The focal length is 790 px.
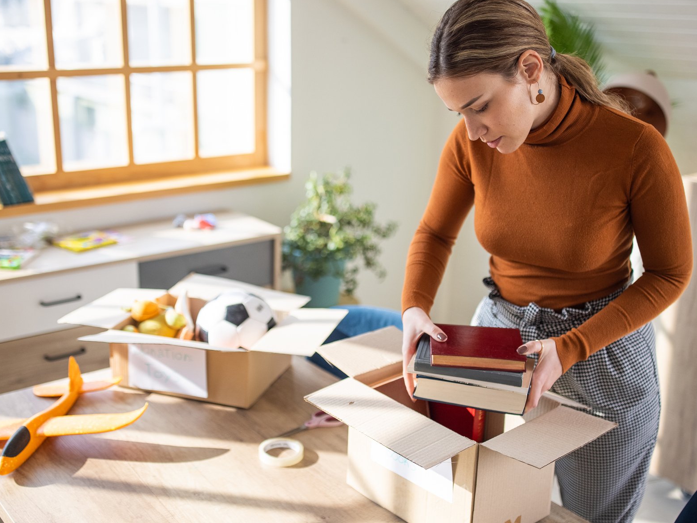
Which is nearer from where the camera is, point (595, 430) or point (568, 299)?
point (595, 430)

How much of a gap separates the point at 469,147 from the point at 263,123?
2166 mm

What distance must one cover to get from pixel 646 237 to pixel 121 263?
1.85 m

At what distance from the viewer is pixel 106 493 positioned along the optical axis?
1.42 m

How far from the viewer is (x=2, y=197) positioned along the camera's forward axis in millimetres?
2858

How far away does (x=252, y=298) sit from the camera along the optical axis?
179 centimetres

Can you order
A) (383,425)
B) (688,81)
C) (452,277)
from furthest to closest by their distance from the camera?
(452,277) > (688,81) > (383,425)

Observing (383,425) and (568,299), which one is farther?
(568,299)

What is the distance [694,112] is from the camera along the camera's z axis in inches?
120

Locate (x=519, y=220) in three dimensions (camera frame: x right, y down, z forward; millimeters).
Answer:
(347, -84, 1627)

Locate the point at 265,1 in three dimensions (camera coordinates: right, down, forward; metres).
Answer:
(-0.37, -1.16, 3.57)

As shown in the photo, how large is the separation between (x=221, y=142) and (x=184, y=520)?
2.62 m

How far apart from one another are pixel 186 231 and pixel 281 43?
0.99 metres

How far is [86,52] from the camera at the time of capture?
10.9ft

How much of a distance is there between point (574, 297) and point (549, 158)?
1.02 ft

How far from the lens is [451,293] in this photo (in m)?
4.33

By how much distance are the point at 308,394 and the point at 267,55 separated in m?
2.36

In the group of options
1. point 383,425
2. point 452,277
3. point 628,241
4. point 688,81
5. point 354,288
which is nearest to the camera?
point 383,425

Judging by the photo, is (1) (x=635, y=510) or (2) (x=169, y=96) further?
(2) (x=169, y=96)

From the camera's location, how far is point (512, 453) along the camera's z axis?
121 cm

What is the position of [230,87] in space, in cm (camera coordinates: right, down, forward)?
(-55, -81, 368)

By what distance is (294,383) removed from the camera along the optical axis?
1.87 metres

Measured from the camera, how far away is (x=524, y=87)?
4.67ft
